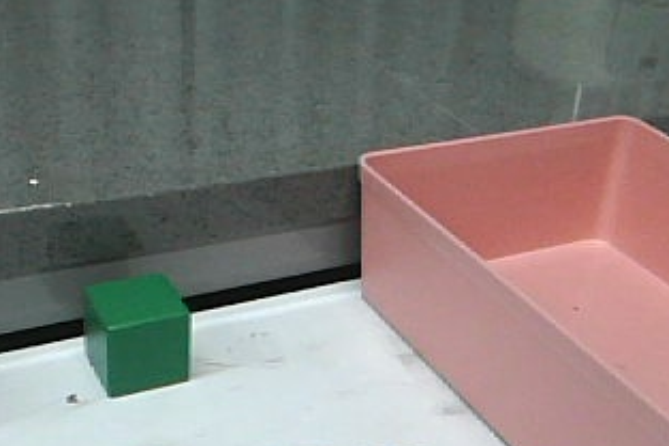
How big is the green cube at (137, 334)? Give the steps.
Physical size ≈ 6.3 cm
Edges: (128, 280), (147, 387)
Apparent size = √((147 − 128)² + (387 − 280)²) = 109 px
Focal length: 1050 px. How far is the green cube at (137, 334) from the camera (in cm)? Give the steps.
Depth = focal length × physical size / apparent size = 1050 × 6.3 / 109 = 60.7 cm
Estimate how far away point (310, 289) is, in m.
0.714
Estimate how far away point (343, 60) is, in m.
0.841
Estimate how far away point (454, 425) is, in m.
0.600
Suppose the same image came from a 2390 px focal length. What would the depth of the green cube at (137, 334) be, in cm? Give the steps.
Depth = focal length × physical size / apparent size = 2390 × 6.3 / 109 = 138.1 cm
